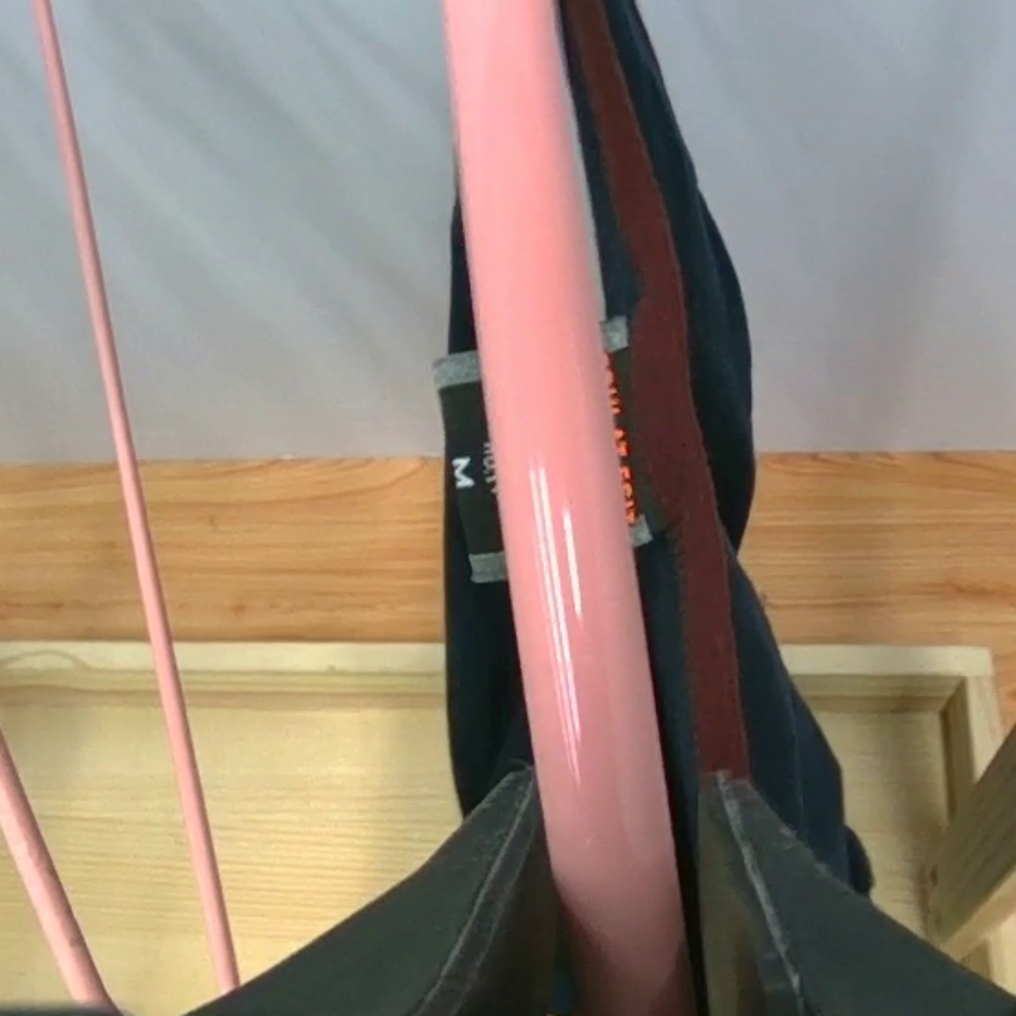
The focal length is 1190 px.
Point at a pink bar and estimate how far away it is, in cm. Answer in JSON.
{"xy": [530, 269], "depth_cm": 12.8}
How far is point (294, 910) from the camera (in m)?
0.575
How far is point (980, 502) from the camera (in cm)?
66.4
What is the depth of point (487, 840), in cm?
11.5
